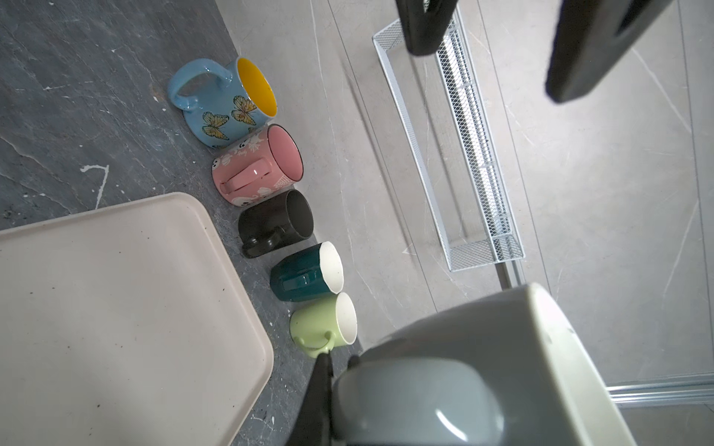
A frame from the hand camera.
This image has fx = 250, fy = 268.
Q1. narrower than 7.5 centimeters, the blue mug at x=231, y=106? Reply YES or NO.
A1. NO.

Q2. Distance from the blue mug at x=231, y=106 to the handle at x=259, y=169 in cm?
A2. Measured point to point, the handle at x=259, y=169 and the blue mug at x=231, y=106 are 9.8 centimeters apart.

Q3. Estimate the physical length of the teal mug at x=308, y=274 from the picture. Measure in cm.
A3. The object referred to as the teal mug at x=308, y=274 is roughly 12.7 centimeters long.

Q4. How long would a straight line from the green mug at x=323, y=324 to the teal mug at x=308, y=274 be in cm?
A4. As the crow flies, the green mug at x=323, y=324 to the teal mug at x=308, y=274 is 8.8 centimeters.

